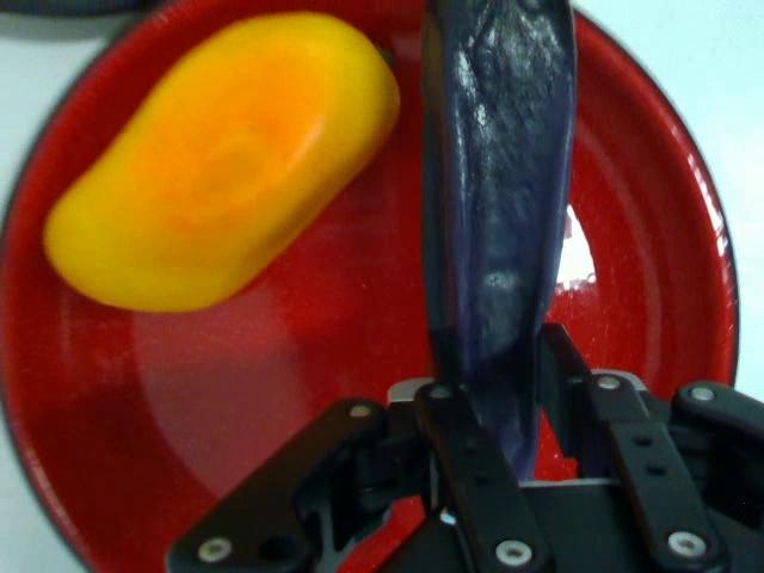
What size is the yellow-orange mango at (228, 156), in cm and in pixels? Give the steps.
Actual size: about 11.5 cm
Endpoints: (91, 297), (354, 28)
Size in the image = sqrt((354 - 91)^2 + (297 - 28)^2) = 376 px
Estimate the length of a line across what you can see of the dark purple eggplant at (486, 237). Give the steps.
Actual size: about 3.8 cm
Endpoints: (423, 236), (562, 239)
Size in the image = sqrt((562 - 423)^2 + (239 - 236)^2) = 139 px
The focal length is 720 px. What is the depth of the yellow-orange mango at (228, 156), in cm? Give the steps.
Depth = focal length * actual size / size in the image = 720 * 11.5 / 376 = 22.0 cm
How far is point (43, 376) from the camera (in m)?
0.240
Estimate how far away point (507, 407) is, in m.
0.194
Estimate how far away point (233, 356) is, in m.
0.263
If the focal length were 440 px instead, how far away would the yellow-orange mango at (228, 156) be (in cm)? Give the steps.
Depth = focal length * actual size / size in the image = 440 * 11.5 / 376 = 13.5 cm
